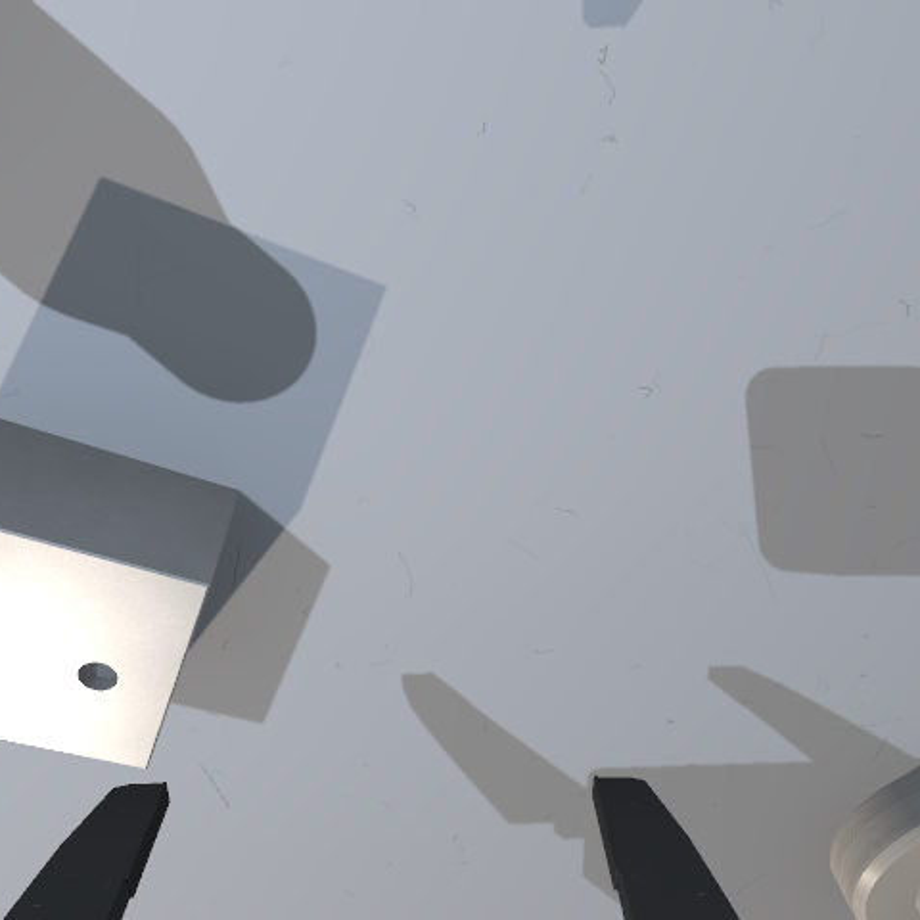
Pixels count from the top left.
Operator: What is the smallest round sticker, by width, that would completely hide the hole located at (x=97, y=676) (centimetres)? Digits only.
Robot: 0.9
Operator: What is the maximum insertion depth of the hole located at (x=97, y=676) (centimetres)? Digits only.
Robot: 0.4
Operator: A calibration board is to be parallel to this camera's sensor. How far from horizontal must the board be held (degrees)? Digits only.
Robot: 30
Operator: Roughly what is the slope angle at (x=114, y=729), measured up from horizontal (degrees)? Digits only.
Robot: 0
